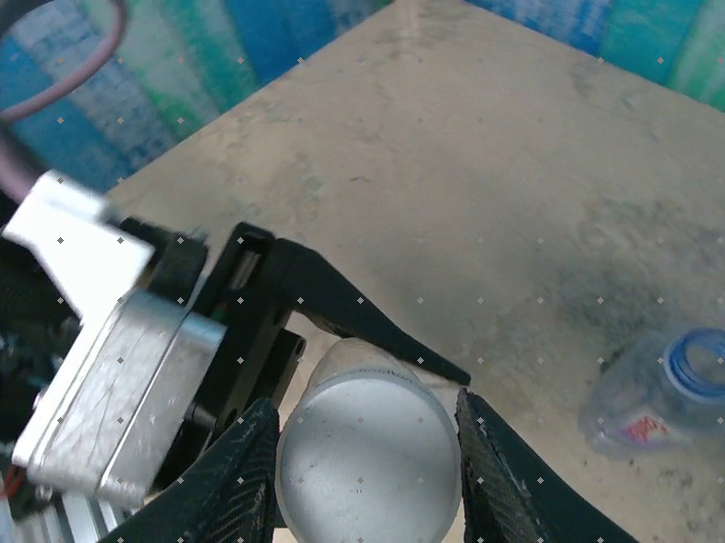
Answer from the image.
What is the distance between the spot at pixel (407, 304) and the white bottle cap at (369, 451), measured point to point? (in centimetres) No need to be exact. 35 centimeters
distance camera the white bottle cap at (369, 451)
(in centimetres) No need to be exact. 9 centimeters
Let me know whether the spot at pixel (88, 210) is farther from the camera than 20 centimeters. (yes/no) no
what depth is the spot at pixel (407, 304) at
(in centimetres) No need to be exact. 44 centimeters
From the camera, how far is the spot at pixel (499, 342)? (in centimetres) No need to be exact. 40 centimeters
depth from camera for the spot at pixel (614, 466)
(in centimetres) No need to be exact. 34 centimeters
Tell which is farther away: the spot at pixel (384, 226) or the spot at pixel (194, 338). the spot at pixel (384, 226)
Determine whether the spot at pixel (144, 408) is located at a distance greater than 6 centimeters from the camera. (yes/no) yes
